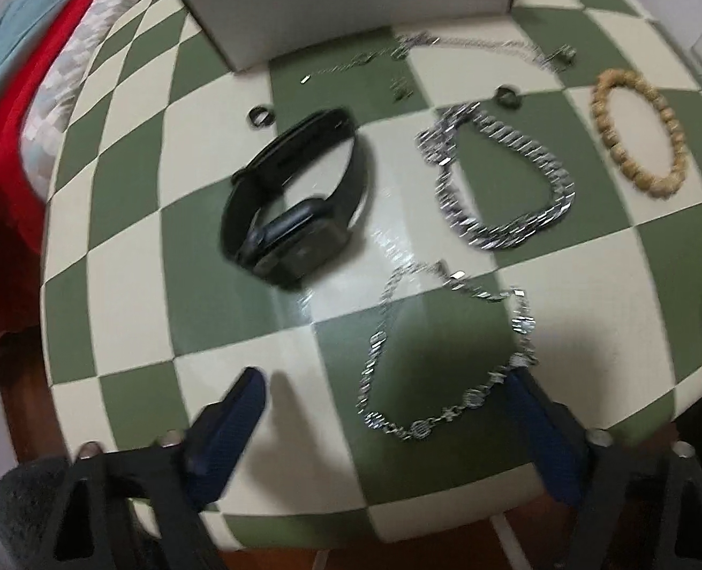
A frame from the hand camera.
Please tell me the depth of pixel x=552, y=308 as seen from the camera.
About 11.0 centimeters.

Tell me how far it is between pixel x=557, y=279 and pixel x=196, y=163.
About 18.0 centimeters.

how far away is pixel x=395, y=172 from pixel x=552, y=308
About 8.4 centimeters.

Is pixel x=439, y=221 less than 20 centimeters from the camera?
Yes.

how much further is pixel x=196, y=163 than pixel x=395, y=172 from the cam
About 2.3 centimeters.

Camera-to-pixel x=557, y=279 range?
About 11.1 centimeters.

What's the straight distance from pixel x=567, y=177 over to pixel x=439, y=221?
About 6.3 centimeters.

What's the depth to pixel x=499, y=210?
About 12.0 centimeters.

